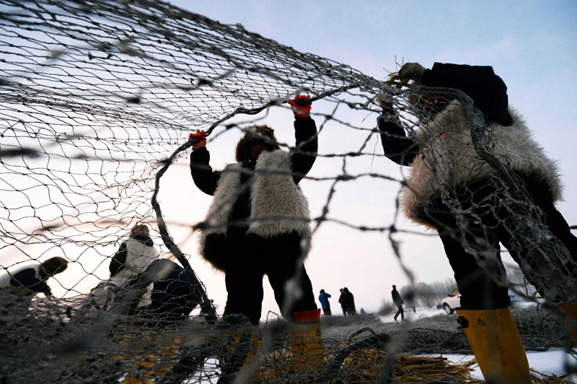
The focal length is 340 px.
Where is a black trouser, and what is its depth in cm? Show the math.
Pixel: (278, 273)
Edges: (226, 268), (311, 285)
Size in pixels = √((311 - 226)² + (285 - 268)²) = 87 px
Actual size ≈ 50.0 cm
Depth = focal length × actual size / size in pixels = 340 × 50.0 / 87 = 195.4 cm
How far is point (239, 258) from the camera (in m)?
1.961
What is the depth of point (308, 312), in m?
1.825
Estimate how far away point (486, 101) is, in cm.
158.7
